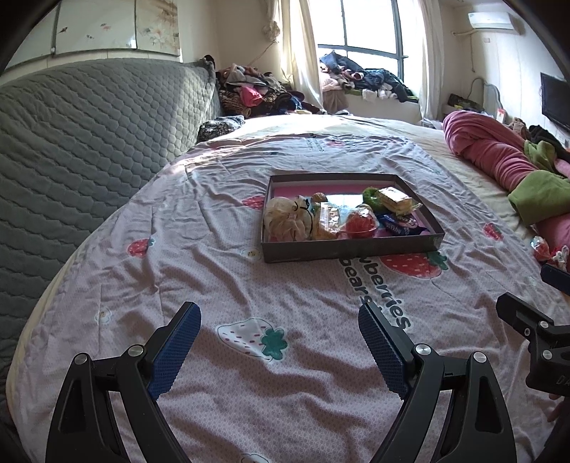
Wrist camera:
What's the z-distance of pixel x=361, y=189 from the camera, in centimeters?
46.7cm from the camera.

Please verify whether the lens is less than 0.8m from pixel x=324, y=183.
yes

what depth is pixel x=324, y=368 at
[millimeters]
Approximately 191mm.

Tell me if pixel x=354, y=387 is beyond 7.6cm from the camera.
yes

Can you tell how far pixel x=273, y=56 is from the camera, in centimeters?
Its depth is about 184.5cm.

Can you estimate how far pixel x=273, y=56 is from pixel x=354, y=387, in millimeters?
The distance is about 2849mm.

